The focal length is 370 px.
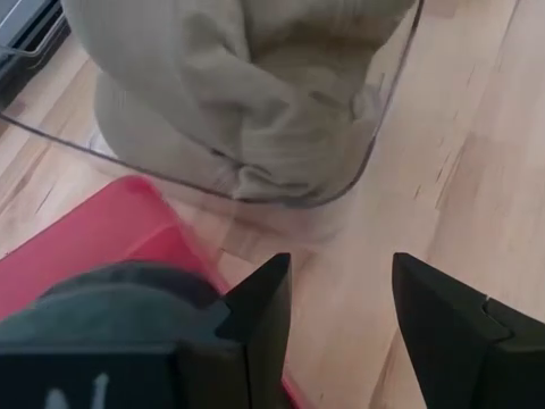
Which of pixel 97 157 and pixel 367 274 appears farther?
pixel 97 157

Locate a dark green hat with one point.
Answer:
(115, 301)

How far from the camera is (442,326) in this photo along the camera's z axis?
71 mm

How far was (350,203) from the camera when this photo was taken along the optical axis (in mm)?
285

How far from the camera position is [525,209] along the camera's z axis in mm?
260

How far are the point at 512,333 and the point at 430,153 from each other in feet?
0.840

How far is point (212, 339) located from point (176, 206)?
10.19 inches

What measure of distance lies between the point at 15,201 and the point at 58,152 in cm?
5.4

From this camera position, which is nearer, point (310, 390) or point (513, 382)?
point (513, 382)

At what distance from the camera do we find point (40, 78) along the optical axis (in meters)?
0.381

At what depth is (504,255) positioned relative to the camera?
25.2 centimetres

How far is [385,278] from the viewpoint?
26.1 cm

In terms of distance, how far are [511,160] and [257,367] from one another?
29.1cm

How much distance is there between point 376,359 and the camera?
0.245 m

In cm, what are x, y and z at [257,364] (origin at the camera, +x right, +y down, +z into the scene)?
(-0.3, 2.9, 6.6)

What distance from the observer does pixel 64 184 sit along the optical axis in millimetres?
336

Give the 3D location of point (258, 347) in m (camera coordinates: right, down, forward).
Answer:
(-0.002, 0.026, 0.067)

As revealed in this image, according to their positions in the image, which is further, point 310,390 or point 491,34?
point 491,34
